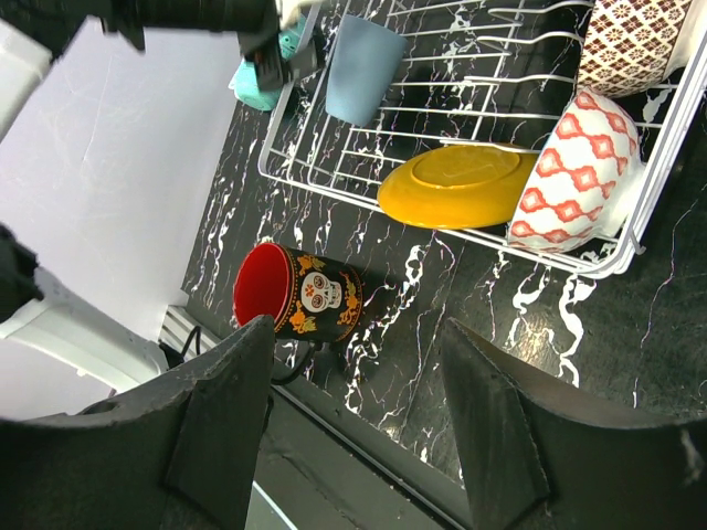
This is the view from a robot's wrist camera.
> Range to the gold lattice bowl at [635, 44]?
Somewhere near 25.6 centimeters.
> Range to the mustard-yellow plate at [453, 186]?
Somewhere near 32.4 centimeters.
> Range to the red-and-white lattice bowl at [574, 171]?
Somewhere near 24.7 centimeters.
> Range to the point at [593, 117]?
Somewhere near 24.9 centimeters.
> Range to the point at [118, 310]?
Somewhere near 81.6 centimeters.
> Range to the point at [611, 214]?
Somewhere near 26.2 centimeters.
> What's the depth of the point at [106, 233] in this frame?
Estimated at 76.6 centimeters.
